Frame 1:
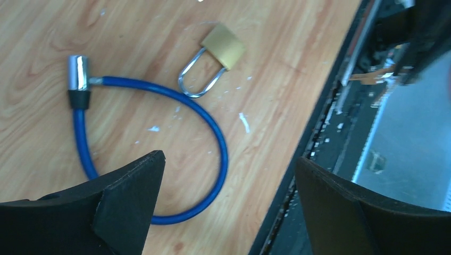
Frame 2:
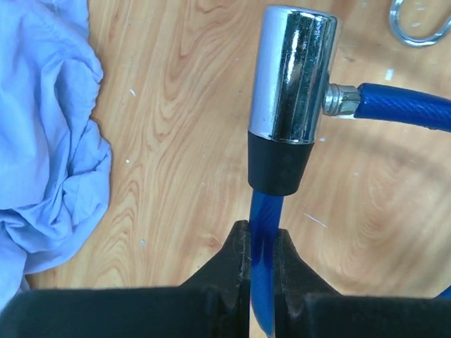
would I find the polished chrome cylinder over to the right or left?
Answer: Right
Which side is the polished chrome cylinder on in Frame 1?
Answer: Left
